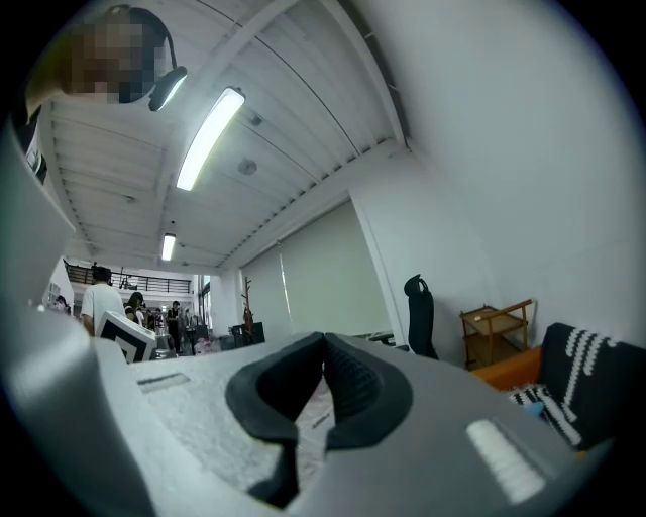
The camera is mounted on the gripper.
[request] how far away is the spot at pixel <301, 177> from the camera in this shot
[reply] 2.13 m
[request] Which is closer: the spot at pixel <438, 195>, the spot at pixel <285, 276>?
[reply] the spot at pixel <438, 195>
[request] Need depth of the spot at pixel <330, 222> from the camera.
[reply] 2.35 m
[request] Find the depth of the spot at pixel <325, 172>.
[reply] 2.15 m
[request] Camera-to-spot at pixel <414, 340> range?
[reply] 1.08 m
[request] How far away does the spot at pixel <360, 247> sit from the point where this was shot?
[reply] 2.00 m
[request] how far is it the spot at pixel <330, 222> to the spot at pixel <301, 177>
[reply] 0.83 m
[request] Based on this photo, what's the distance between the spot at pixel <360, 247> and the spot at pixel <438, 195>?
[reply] 1.12 m
